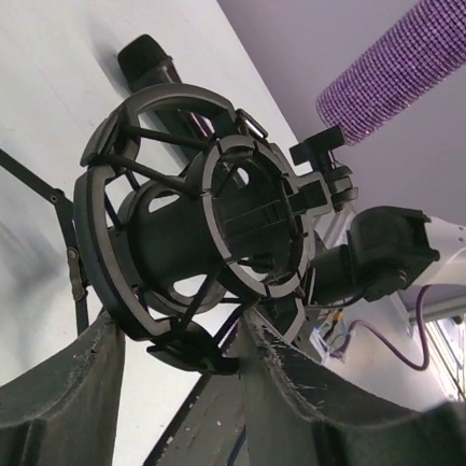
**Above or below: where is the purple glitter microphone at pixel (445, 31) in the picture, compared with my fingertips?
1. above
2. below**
1

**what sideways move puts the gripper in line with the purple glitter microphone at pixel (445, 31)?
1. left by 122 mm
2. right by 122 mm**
2

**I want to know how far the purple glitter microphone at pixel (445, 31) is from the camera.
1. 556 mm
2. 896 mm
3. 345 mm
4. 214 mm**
4

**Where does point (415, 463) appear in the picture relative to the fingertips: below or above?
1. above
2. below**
2

